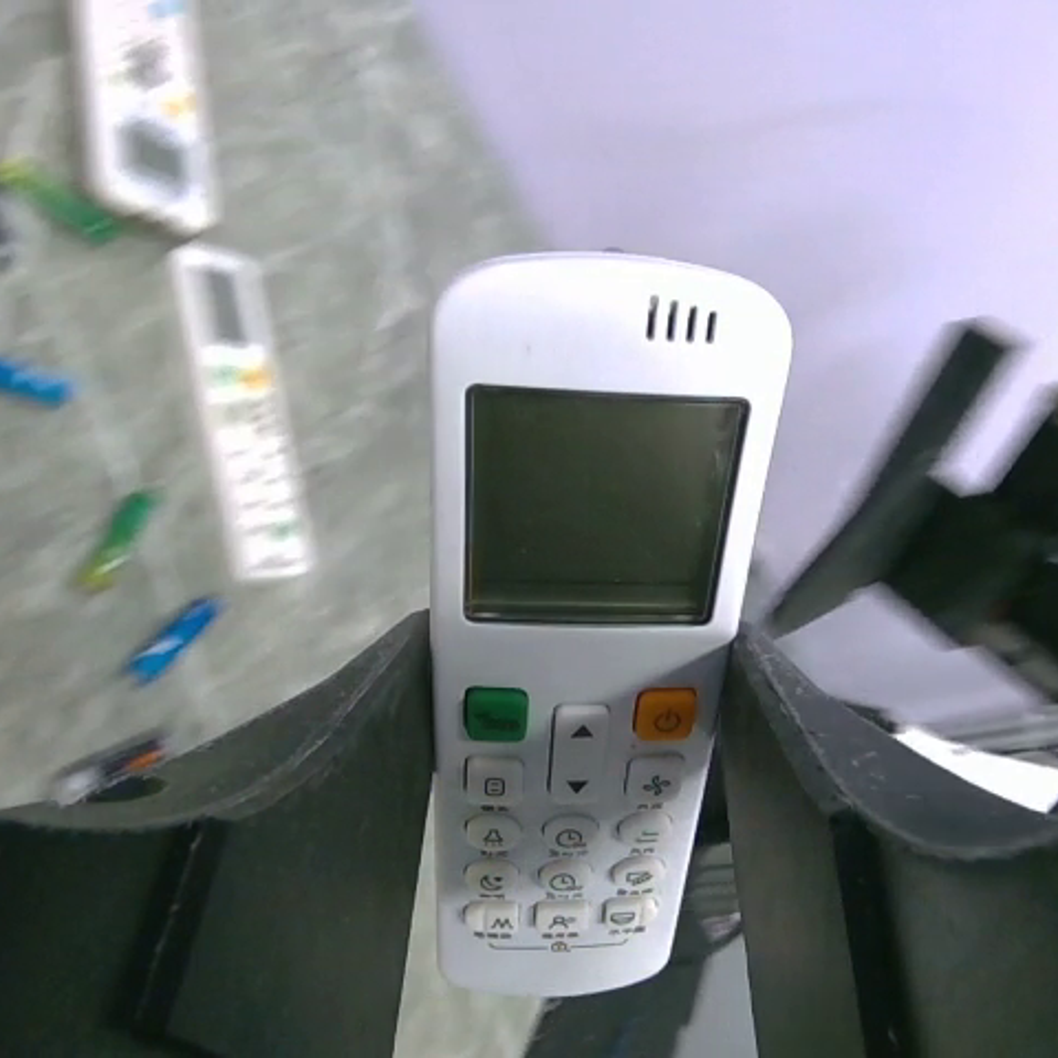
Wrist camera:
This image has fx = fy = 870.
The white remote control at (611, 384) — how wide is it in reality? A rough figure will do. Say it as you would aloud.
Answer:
forty-six millimetres
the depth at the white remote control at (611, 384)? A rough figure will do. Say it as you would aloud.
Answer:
one hundred twelve millimetres
